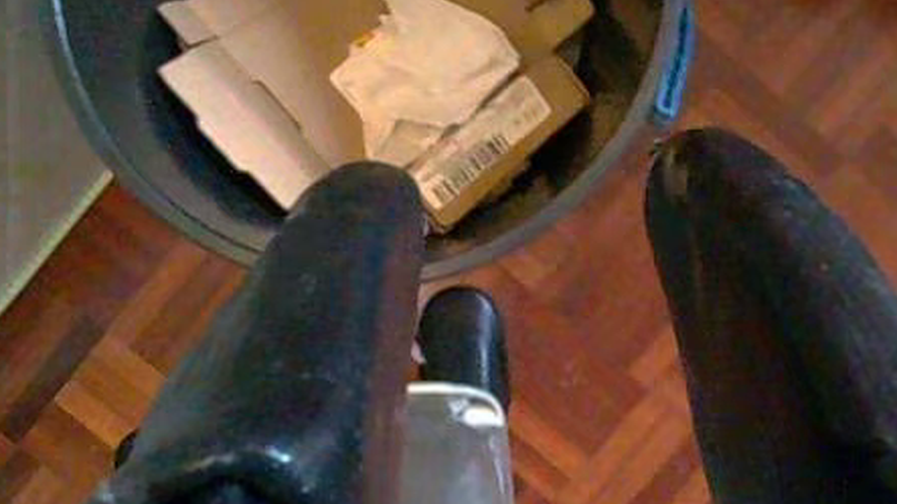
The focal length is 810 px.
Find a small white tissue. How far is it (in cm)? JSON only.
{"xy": [436, 59], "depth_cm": 48.4}
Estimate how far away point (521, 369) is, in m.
0.67
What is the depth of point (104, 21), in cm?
40.9
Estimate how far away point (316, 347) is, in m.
0.06
